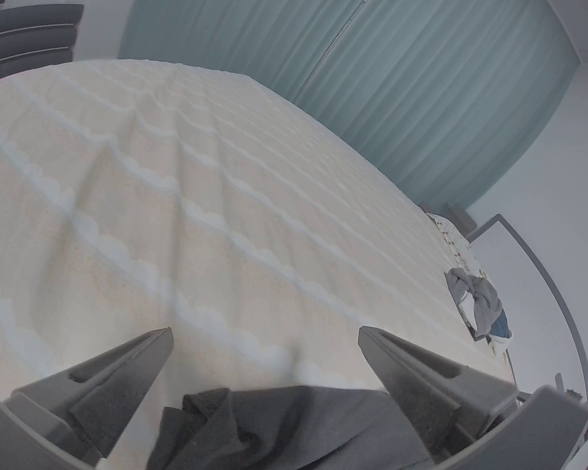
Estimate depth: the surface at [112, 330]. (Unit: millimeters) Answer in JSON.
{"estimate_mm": 76}
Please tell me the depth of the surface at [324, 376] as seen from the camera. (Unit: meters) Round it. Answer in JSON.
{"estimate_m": 0.14}
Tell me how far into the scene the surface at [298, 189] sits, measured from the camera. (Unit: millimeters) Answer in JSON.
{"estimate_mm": 309}
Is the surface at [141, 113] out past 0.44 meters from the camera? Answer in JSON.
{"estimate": false}
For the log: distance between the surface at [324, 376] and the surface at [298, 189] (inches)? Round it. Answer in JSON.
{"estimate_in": 10}
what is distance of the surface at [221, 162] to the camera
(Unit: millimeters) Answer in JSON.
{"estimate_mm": 232}
